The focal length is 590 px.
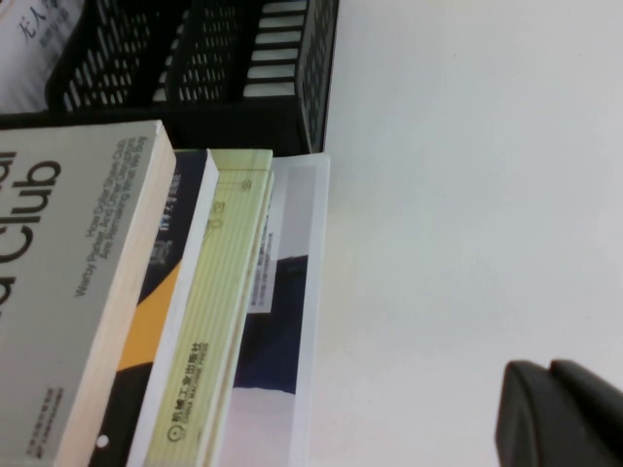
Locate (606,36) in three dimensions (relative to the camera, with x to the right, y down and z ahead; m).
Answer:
(0.241, -0.171, 0.483)

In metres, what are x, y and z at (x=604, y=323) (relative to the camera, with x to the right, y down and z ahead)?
(0.172, 0.045, 0.348)

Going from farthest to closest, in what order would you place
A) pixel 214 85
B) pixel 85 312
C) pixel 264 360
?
pixel 214 85 > pixel 264 360 > pixel 85 312

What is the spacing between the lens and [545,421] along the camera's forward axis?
91mm

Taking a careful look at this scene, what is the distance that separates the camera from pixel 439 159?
17.06 inches

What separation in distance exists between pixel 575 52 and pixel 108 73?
1.207ft

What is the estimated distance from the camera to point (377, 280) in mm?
383

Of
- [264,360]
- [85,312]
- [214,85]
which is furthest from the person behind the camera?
[214,85]

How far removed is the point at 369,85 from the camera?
0.487 metres

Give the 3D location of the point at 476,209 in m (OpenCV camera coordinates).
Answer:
(0.114, -0.025, 0.404)

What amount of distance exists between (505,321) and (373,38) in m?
0.287

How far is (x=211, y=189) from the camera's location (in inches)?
12.07

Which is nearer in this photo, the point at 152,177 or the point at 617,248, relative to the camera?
the point at 152,177

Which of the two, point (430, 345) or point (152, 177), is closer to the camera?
point (152, 177)

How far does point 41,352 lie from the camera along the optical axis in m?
0.224

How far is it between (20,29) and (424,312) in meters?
0.356

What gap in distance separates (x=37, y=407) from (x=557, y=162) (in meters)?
0.359

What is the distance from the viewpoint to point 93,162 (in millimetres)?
276

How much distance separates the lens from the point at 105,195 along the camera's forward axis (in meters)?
0.264

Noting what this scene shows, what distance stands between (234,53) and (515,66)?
0.758 ft

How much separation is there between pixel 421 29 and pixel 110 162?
1.126 feet

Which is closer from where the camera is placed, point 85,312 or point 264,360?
point 85,312

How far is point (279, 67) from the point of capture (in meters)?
0.508
